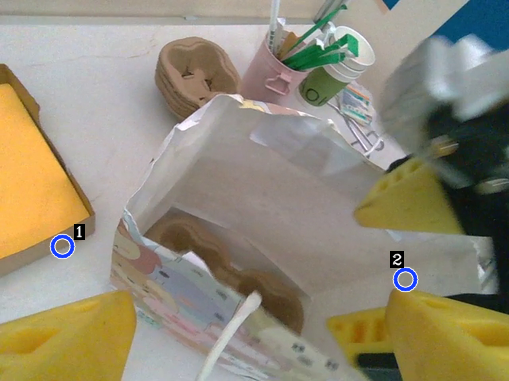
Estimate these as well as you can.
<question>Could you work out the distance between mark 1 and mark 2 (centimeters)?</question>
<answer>34.9 cm.</answer>
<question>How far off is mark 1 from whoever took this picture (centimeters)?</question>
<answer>33.6 cm.</answer>
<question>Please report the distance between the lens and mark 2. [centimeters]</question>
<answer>27.5 cm.</answer>
